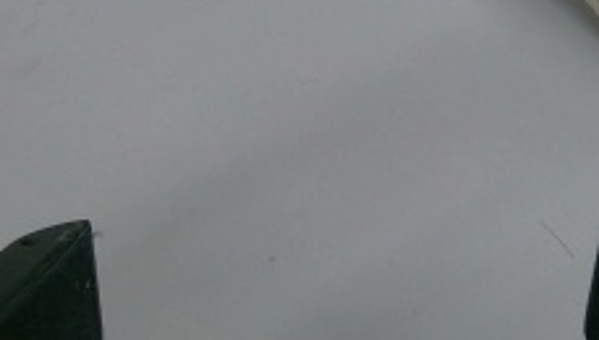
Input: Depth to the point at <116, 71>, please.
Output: 221 millimeters
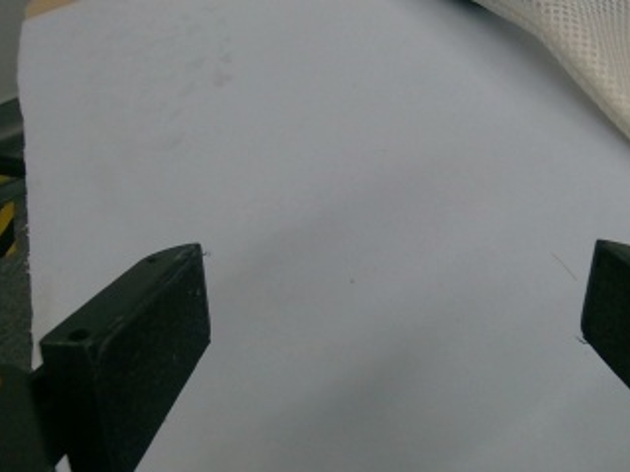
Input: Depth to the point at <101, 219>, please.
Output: 223 millimeters
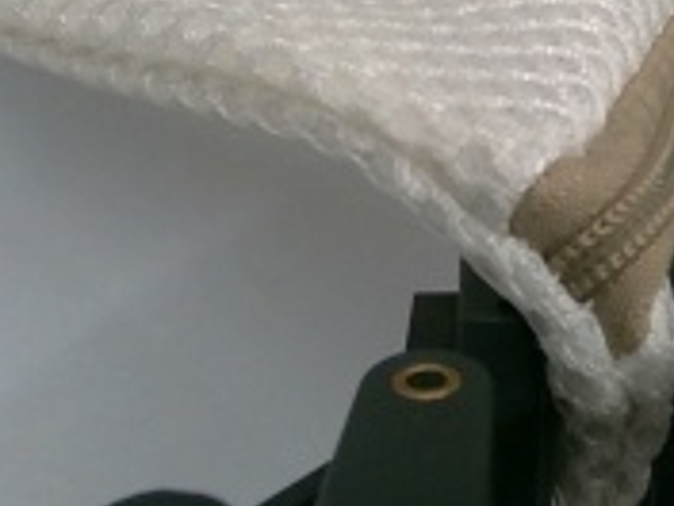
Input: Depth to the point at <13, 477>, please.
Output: 111 millimeters
